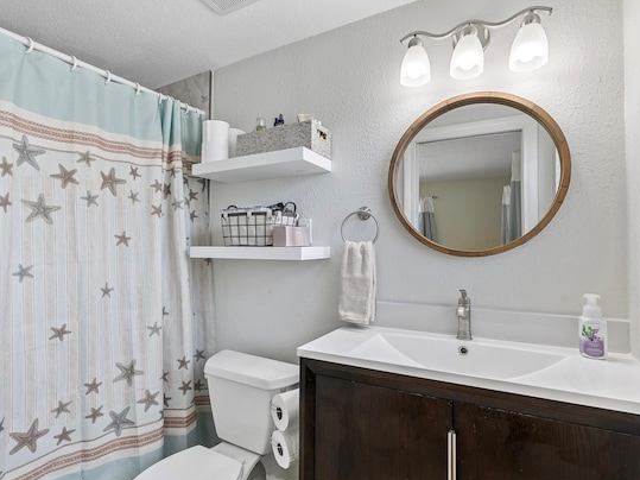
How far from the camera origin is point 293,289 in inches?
65.9

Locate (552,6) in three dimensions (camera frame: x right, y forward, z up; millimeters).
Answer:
(806, 1250, 809)

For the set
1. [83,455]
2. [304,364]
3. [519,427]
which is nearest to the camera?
[519,427]

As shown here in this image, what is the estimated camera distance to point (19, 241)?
1.25 m

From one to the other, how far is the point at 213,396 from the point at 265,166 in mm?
1039

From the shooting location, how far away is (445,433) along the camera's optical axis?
3.16 feet

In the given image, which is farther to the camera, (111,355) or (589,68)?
(111,355)

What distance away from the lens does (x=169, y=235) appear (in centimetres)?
174

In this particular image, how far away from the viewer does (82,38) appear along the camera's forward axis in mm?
1678

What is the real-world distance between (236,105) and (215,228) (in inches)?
26.7

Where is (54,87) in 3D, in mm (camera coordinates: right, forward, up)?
(-1037, 1361, 593)

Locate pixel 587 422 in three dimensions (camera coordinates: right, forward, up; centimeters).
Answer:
(62, 83, -42)

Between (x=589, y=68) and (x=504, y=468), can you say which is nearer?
(x=504, y=468)

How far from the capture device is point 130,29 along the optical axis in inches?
63.8

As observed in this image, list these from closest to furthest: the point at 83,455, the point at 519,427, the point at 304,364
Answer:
the point at 519,427
the point at 304,364
the point at 83,455

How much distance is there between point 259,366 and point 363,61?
1404 millimetres

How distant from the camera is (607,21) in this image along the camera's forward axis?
46.1 inches

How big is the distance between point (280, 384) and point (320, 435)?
29cm

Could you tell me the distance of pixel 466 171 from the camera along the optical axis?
132 cm

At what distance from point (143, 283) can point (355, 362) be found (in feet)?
3.53

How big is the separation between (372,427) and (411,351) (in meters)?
0.34

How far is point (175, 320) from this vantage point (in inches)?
67.5

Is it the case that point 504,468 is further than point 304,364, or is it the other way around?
point 304,364
